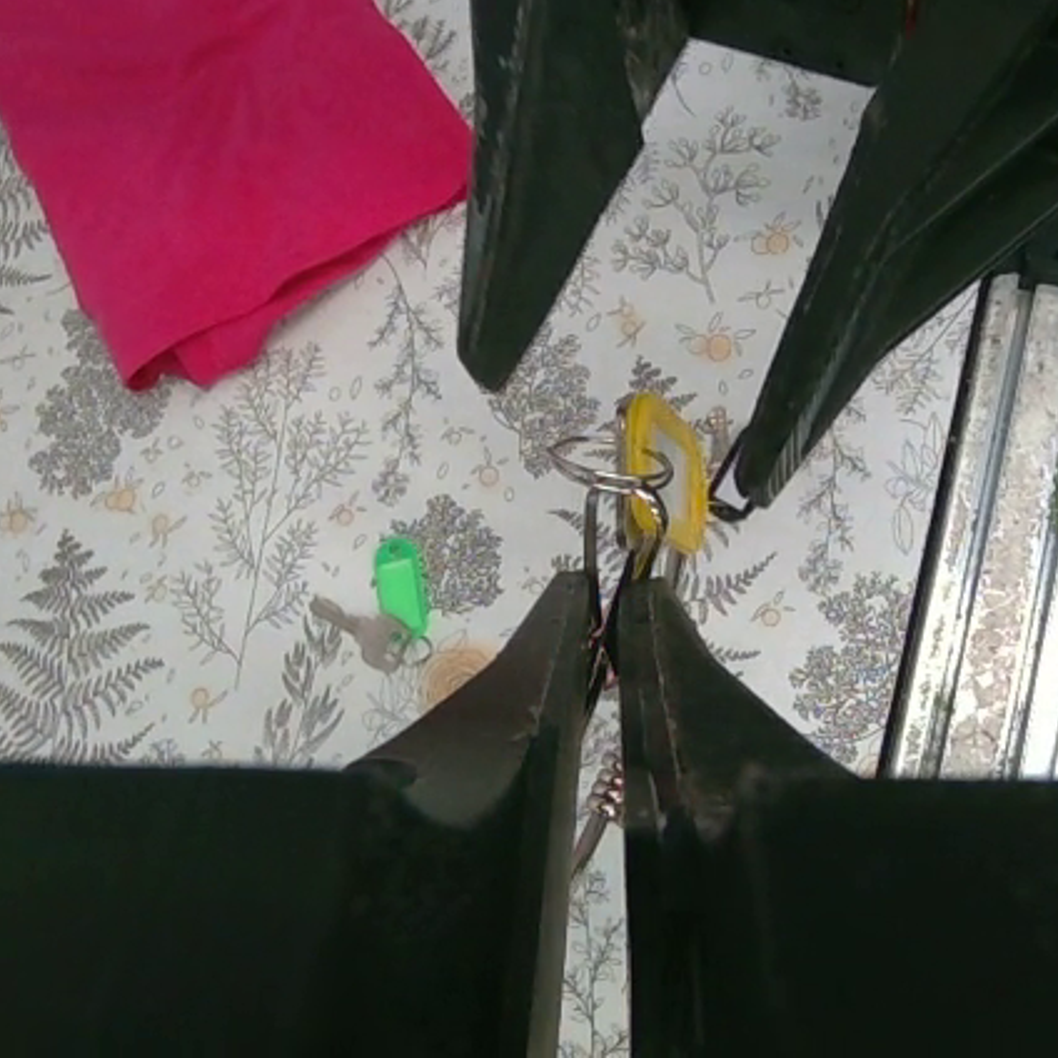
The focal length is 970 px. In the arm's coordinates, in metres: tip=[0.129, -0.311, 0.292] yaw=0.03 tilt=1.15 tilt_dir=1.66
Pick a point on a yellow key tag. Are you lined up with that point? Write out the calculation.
Yellow key tag: pixel (642, 422)
Going straight down, the gripper lands at: (699, 689)
Gap right in the image ≈ 0.008 m, ignoring height (the point only appears left of the landing spot because of the viewpoint)
Gap up in the image ≈ 0.026 m
Image right, in the arm's axes = (cos(yaw), sin(yaw)) = (cos(0.03), sin(0.03)) = (1.000, 0.030)
Image up, in the arm's axes = (-sin(yaw), cos(yaw)) = (-0.030, 1.000)
Move = gap right * image right + gap up * image up = 0.008 * (1.000, 0.030) + 0.026 * (-0.030, 1.000) = (0.007, 0.026) m
Target = tip + move = (0.129, -0.311) + (0.007, 0.026) = (0.136, -0.285) m
Length of the move = sqrt(0.007^2 + 0.026^2) = 0.027 m
Lined up (within 0.02 m)? 0.027 >= 0.02, so no
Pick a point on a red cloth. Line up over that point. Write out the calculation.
Red cloth: pixel (225, 128)
Going straight down, the gripper lands at: (699, 689)
Gap right in the image ≈ -0.233 m
Gap up in the image ≈ 0.280 m
Image right, in the arm's axes = (cos(yaw), sin(yaw)) = (cos(0.03), sin(0.03)) = (1.000, 0.030)
Image up, in the arm's axes = (-sin(yaw), cos(yaw)) = (-0.030, 1.000)
Move = gap right * image right + gap up * image up = -0.233 * (1.000, 0.030) + 0.280 * (-0.030, 1.000) = (-0.241, 0.273) m
Target = tip + move = (0.129, -0.311) + (-0.241, 0.273) = (-0.112, -0.038) m
Length of the move = sqrt((-0.241)^2 + 0.273^2) = 0.364 m
Already lined up (within 0.02 m)? 0.364 >= 0.02, so no
